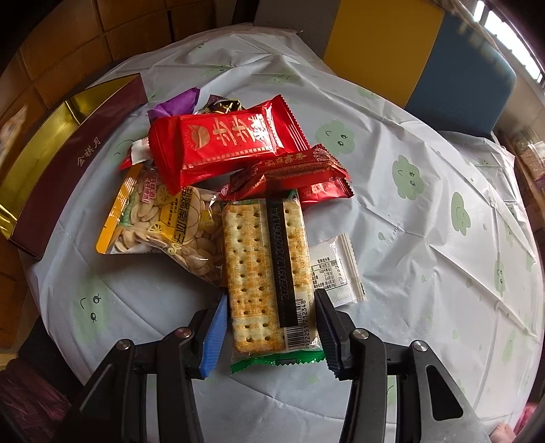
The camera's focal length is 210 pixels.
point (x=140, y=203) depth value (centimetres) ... 12.9
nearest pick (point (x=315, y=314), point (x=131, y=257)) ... point (x=315, y=314)
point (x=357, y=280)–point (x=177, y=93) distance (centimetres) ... 31.6
